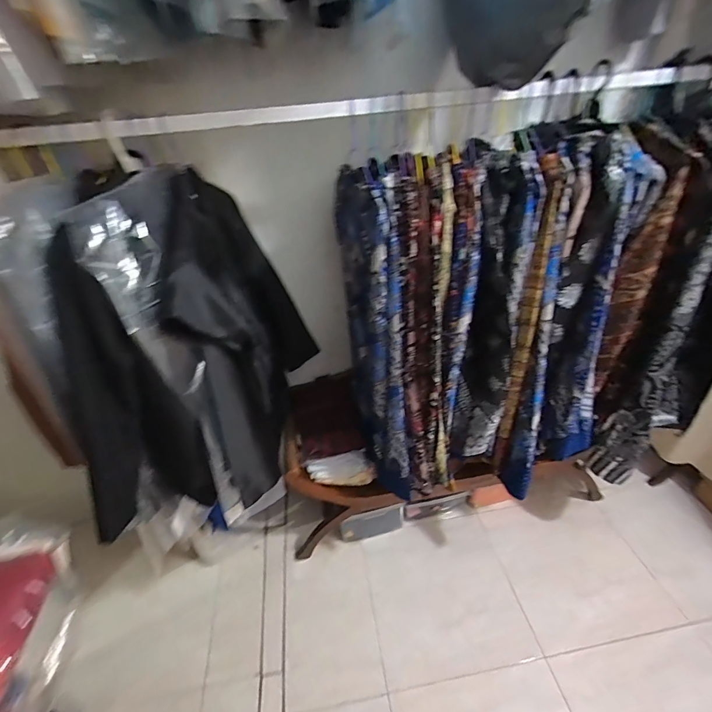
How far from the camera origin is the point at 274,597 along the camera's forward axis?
131.1cm

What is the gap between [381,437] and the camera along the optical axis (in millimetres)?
1078

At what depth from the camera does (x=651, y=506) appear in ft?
5.076

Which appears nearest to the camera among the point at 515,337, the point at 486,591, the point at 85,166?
the point at 85,166

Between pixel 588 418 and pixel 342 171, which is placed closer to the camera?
pixel 342 171

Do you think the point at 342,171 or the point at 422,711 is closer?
the point at 342,171

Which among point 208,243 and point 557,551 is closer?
point 208,243

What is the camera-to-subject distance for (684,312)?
86.0 centimetres

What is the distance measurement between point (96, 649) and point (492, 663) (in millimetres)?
1229

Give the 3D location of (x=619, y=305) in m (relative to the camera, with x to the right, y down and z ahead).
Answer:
(0.661, -0.127, 0.924)

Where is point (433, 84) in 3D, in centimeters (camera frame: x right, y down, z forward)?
(20.1, -70.2, 95.0)

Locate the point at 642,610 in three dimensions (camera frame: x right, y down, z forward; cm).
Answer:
(91.5, 81.4, 117.4)

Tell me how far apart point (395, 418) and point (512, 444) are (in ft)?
1.223

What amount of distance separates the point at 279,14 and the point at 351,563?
1.530 meters

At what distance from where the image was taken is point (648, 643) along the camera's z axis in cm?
108.4

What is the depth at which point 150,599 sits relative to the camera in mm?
1266

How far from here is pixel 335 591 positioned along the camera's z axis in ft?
4.305

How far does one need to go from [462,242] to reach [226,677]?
143.9 cm

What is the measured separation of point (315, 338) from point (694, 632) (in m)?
1.431

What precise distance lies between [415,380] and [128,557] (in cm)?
118.9

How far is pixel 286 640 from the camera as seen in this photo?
3.941 ft

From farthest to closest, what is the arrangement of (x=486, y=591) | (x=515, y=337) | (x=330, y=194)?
(x=486, y=591) → (x=330, y=194) → (x=515, y=337)

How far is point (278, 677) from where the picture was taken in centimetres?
112.5
